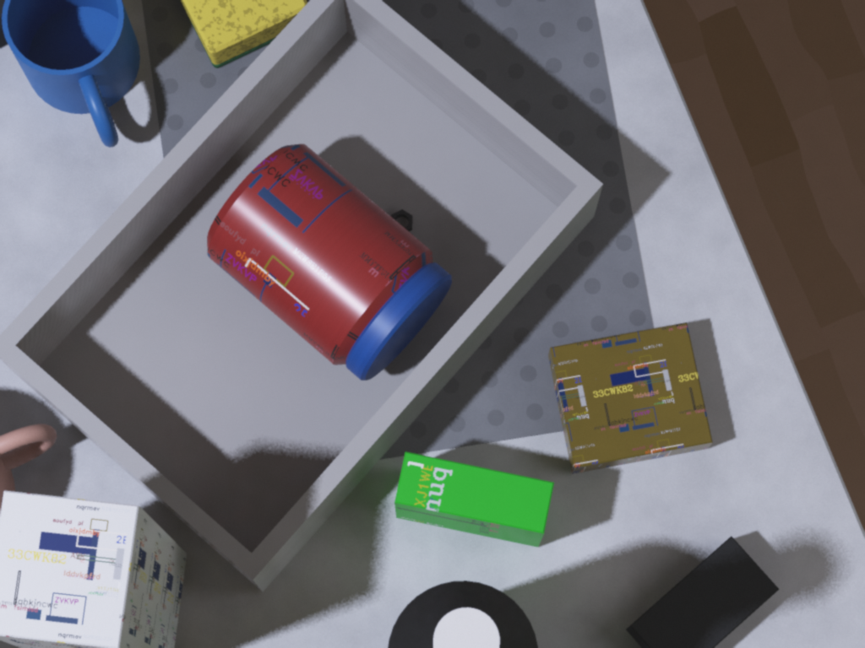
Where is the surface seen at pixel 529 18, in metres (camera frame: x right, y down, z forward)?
(0.060, -0.188, 1.409)

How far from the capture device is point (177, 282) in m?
1.37

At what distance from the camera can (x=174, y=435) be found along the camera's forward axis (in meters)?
1.35

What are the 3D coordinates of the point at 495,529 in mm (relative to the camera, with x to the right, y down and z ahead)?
(36, 117, 1301)

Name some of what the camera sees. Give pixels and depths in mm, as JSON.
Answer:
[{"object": "box", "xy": [473, 499], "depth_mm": 1277}]

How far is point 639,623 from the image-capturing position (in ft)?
4.28

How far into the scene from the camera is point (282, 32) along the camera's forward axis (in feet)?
4.36

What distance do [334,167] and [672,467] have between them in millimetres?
272

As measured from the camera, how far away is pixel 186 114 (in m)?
1.40

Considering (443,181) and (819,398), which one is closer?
(443,181)

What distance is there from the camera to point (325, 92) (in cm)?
139.6

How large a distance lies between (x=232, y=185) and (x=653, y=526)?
325 mm

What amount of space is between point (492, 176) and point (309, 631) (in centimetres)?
29.4

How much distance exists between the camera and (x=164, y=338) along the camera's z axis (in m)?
1.36

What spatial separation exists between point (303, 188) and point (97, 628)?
1.007ft

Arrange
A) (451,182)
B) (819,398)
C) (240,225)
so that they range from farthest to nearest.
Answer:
(819,398) > (451,182) > (240,225)

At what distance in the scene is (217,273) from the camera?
54.06 inches

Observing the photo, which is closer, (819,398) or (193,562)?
(193,562)
